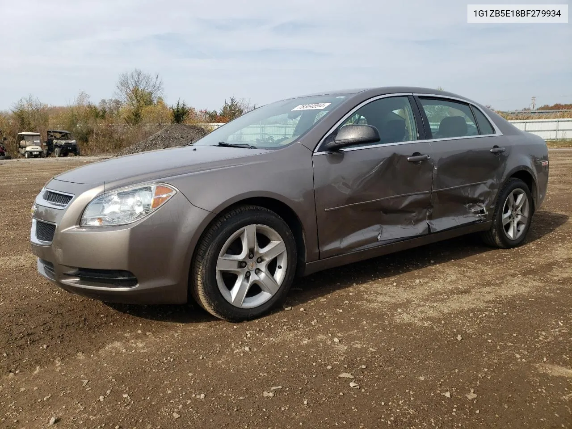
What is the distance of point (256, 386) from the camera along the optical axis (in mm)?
2492

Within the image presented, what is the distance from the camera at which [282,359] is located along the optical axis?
9.07ft

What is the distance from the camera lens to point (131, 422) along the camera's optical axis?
221 cm

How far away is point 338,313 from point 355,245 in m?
0.61

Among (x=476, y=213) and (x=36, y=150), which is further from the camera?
(x=36, y=150)

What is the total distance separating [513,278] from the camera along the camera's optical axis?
4.16 metres

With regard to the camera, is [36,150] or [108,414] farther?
[36,150]

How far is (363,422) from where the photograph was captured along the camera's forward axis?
2170 mm

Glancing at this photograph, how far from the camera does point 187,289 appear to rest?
3127mm

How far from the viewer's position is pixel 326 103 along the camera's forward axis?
4.08 meters

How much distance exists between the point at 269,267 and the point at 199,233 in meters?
0.66

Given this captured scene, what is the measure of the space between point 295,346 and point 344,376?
0.45 metres

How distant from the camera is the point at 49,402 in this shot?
7.82 feet

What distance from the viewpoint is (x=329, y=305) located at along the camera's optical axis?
11.7 ft

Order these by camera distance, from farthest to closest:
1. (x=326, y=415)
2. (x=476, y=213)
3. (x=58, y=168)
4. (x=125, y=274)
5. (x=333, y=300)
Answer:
(x=58, y=168) > (x=476, y=213) > (x=333, y=300) > (x=125, y=274) > (x=326, y=415)

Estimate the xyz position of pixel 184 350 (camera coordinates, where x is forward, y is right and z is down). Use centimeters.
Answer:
(291, -62, 82)

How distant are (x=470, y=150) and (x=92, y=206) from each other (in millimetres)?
3383

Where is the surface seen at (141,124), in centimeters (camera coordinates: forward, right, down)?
(3566, -1071, -673)

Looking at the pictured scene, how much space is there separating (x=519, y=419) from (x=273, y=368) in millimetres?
1232

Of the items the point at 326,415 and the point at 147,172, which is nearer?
the point at 326,415

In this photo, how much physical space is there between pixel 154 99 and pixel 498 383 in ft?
174

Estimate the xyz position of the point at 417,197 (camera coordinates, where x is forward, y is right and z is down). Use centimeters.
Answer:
(411, 112, -15)

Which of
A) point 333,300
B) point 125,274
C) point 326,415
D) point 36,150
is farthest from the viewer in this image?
point 36,150
